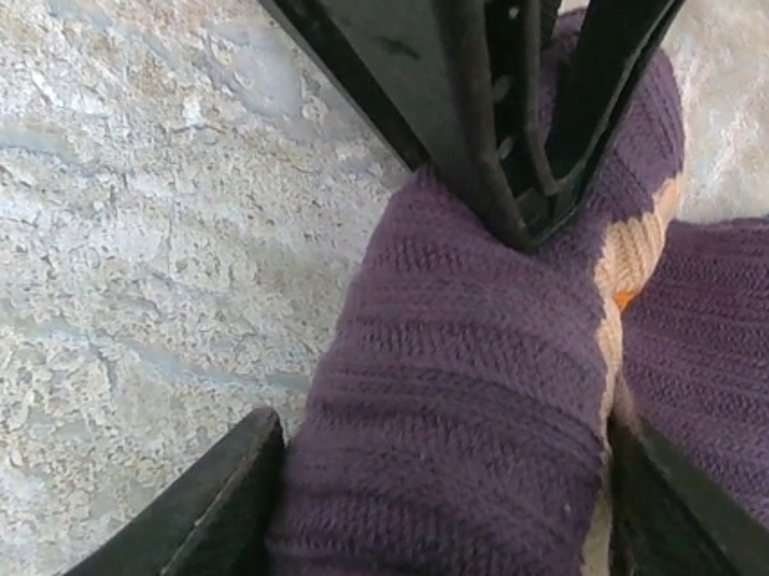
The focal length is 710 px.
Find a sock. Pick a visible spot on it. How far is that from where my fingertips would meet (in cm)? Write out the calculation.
Where the fingertips would meet: at (442, 445), depth ≈ 9.5 cm
Sock: at (446, 466), depth ≈ 7.6 cm
Ahead = object depth - fingertip depth = 7.6 - 9.5 = -1.9 cm
Right of the fingertips ≈ 0.0 cm
Down from the fingertips ≈ -0.5 cm
Straight-line distance = √(ahead² + right² + down²) = √((-1.9)² + 0.0² + (-0.5)²) = 2.0 cm
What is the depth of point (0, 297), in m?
0.10
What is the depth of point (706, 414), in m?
0.11
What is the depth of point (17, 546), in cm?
9.3
